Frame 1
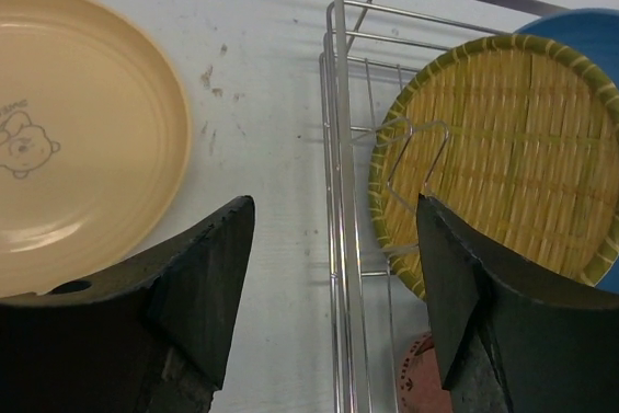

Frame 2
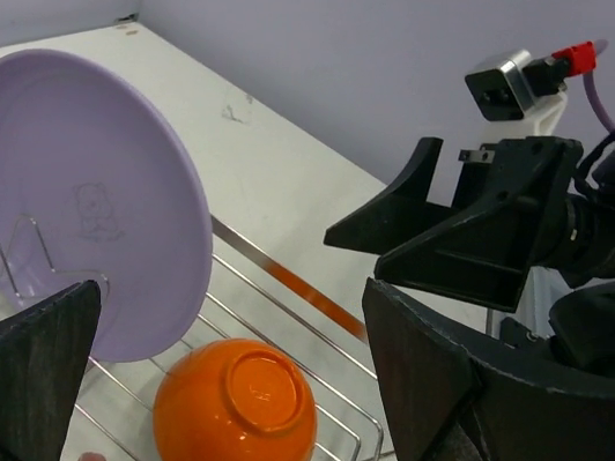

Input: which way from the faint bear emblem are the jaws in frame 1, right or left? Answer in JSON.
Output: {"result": "right"}
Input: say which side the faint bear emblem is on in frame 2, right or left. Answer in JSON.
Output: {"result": "left"}
